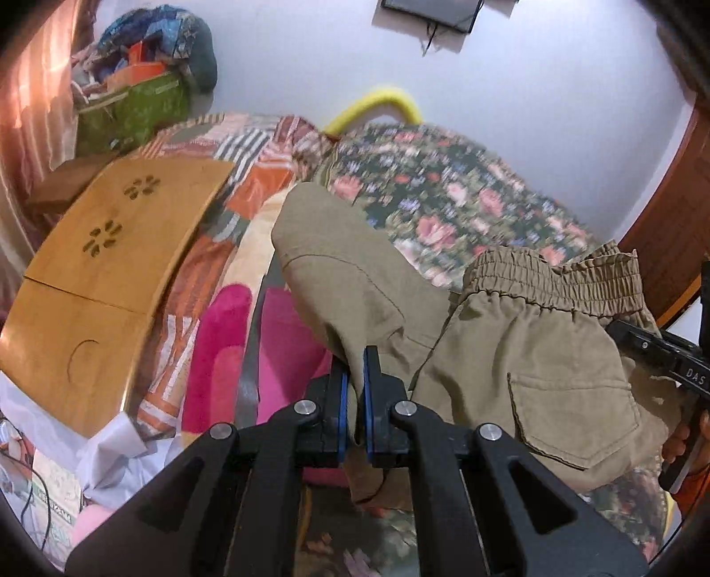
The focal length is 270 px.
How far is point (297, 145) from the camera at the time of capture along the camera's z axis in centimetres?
63.1

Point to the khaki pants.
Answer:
[510,355]

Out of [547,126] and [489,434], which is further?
[547,126]

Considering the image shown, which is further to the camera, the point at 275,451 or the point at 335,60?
the point at 335,60

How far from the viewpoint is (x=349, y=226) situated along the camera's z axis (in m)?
0.14

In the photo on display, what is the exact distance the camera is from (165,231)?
313 millimetres

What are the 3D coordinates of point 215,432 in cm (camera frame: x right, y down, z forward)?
(-4.0, 4.1, 6.1)

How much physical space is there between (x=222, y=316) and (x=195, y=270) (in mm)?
153

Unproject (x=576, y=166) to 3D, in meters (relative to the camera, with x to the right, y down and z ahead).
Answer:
(1.398, -0.757, 1.176)

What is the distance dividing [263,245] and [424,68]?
1.19 meters

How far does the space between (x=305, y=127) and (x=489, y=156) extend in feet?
1.56

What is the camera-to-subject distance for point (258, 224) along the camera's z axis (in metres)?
0.38

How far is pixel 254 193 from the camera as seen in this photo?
0.53 m

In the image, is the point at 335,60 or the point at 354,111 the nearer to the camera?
the point at 335,60

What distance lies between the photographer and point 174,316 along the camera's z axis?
28.7 cm

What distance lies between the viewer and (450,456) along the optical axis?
0.06 m

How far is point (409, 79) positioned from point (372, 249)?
1269 millimetres

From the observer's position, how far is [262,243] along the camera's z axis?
336mm
